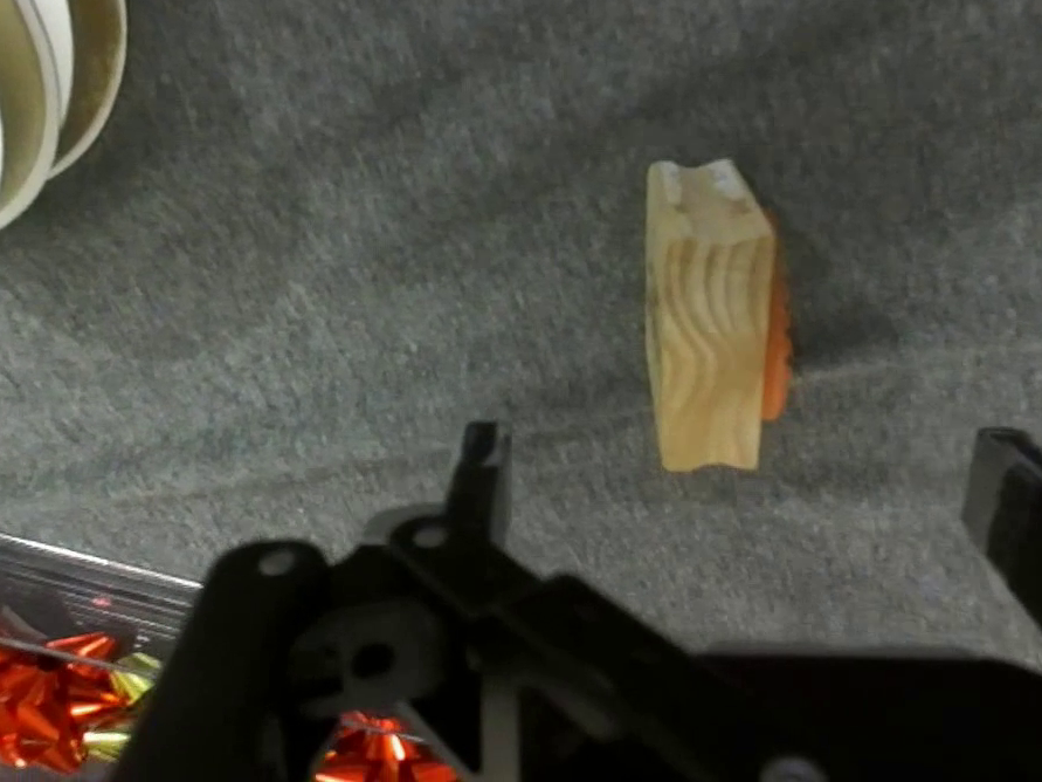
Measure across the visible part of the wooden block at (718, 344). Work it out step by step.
True size ≈ 6.9 cm
Edge pixels: (714, 161), (721, 466)
Apparent size = √((721 - 714)² + (466 - 161)²) = 305 px
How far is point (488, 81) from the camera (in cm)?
19.1
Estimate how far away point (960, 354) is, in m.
0.219
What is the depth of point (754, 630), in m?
0.267
